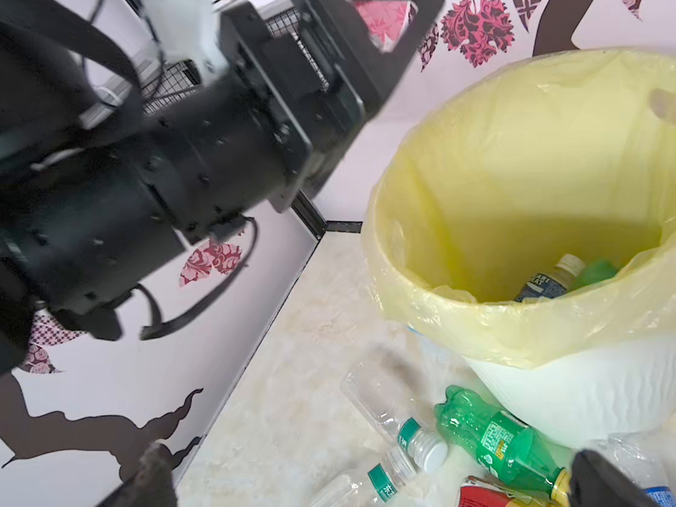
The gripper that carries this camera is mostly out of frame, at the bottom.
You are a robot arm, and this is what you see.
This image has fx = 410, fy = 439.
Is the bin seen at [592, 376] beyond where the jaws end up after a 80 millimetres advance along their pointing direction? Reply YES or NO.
YES
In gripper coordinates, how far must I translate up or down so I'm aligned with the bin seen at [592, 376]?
129 millimetres down
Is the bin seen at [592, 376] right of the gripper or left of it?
Right
